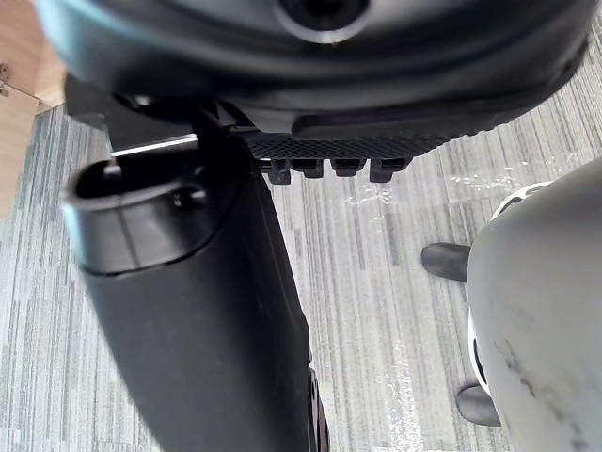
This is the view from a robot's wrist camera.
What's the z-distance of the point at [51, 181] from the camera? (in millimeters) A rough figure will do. 1018 millimeters
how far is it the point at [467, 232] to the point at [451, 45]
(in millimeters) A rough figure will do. 595 millimeters
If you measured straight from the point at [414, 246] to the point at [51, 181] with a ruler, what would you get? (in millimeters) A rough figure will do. 1250 millimeters
